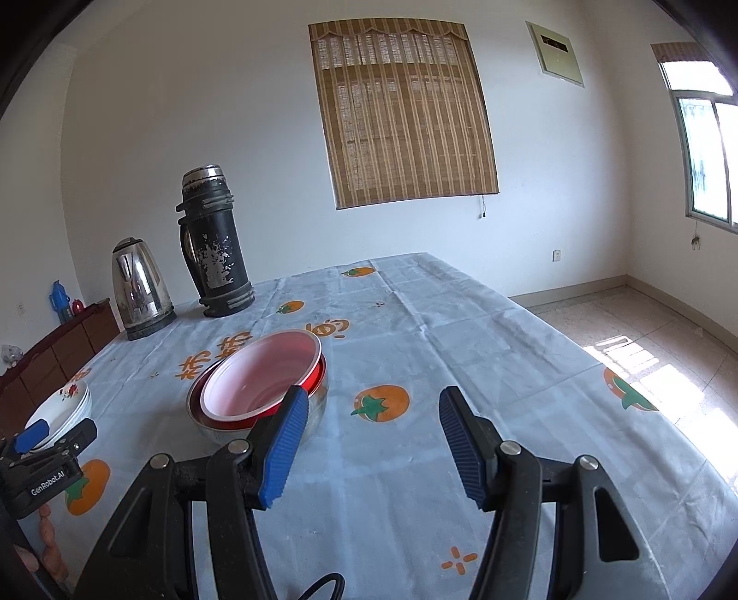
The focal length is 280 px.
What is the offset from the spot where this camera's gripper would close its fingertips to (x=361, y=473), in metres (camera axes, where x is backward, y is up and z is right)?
(-0.061, -0.081, -0.009)

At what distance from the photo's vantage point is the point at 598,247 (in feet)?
6.715

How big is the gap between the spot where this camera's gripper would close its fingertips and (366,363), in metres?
0.200

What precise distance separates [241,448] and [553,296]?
106.41 inches

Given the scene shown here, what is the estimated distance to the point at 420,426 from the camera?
228mm

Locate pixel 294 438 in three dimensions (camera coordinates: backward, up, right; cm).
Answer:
(-9.7, -4.5, -2.9)

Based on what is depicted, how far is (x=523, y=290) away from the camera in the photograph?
2.129 m

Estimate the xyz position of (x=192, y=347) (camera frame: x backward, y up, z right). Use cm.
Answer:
(-43.3, -5.4, -32.3)

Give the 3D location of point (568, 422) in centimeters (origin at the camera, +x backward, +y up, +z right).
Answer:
(-18.9, -9.0, 17.0)

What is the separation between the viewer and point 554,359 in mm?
267

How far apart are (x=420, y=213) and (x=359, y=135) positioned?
68.0cm

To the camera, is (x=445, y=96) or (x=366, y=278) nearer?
(x=366, y=278)

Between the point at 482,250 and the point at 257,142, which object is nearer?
the point at 257,142

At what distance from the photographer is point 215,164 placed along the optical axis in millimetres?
1483

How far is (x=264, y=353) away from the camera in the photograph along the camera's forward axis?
265 millimetres

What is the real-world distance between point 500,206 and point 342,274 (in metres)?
1.693

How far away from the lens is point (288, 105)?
1.407 meters

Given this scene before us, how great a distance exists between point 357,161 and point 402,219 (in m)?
0.501

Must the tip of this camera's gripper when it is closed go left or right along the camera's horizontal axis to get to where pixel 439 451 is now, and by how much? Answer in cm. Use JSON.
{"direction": "right", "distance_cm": 5.1}

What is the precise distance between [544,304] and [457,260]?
97.8 centimetres

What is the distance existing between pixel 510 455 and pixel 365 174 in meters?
1.909

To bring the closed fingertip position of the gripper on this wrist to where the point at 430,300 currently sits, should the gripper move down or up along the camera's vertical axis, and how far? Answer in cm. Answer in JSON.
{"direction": "up", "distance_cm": 6.6}

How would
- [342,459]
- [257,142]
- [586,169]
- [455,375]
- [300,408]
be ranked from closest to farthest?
1. [300,408]
2. [342,459]
3. [455,375]
4. [257,142]
5. [586,169]

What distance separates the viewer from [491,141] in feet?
5.418

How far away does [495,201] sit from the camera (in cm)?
183.0

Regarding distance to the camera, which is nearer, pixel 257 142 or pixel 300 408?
pixel 300 408

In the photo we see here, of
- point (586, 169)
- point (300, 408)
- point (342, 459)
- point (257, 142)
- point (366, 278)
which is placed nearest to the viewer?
point (300, 408)
